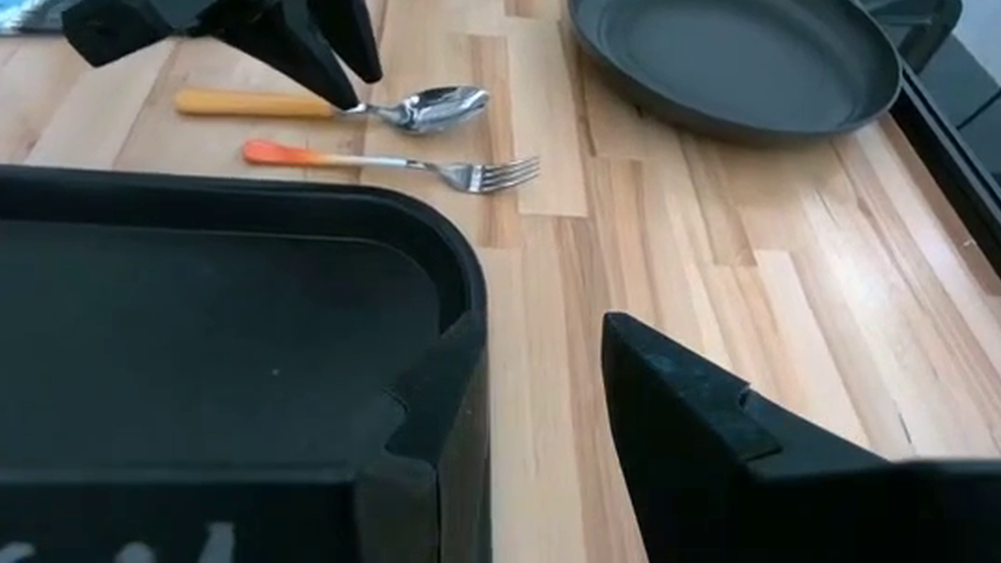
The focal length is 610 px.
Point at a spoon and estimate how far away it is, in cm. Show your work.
Pixel: (438, 107)
Edges: (178, 111), (483, 109)
Size in the image = √((483 − 178)² + (111 − 109)²) = 305 px
Real size ≈ 18.8 cm
Depth = focal length × real size ÷ size in the image = 610 × 18.8 ÷ 305 = 37.6 cm
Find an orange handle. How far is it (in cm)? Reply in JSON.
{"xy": [198, 103], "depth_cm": 37.0}
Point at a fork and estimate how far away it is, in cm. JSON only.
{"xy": [481, 179], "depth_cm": 36.1}
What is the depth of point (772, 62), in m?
0.47
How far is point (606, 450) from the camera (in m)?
0.27
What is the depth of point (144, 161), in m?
0.34
